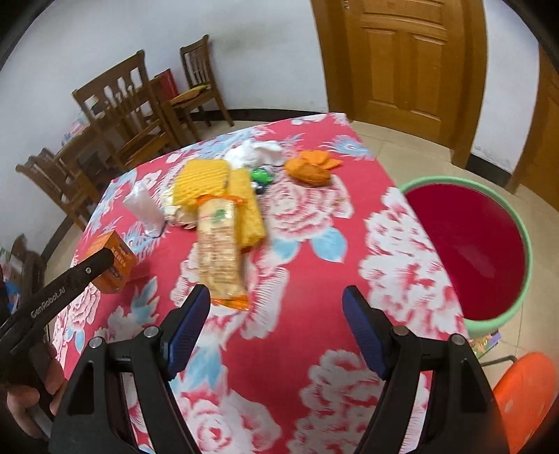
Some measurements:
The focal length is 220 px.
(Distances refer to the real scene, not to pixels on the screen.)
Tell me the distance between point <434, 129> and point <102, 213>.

Around 1720 millimeters, point to point.

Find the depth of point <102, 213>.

Depth: 345 millimeters.

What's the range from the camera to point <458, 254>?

I'd say 314 millimeters.

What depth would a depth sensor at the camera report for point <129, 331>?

Depth: 177 millimeters.

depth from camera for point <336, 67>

It's roughly 998 millimeters from the lens.

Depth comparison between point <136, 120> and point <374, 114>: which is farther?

My answer is point <374, 114>.

